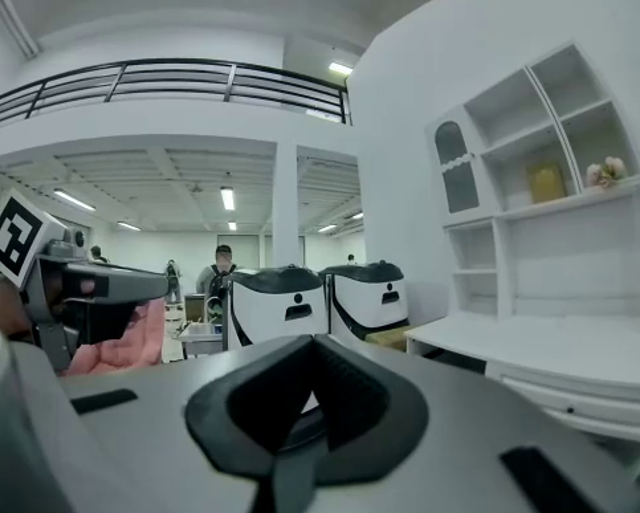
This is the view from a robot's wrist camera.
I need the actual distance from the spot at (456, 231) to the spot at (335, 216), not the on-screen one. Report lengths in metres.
4.27m
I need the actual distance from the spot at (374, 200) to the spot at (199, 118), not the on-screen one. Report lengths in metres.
1.97m
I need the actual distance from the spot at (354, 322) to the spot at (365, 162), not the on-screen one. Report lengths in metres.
1.72m
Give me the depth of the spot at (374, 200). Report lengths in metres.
1.99m
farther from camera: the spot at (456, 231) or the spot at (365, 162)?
The spot at (365, 162)
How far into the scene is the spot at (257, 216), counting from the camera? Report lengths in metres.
4.91m
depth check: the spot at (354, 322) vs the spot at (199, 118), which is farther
The spot at (199, 118)
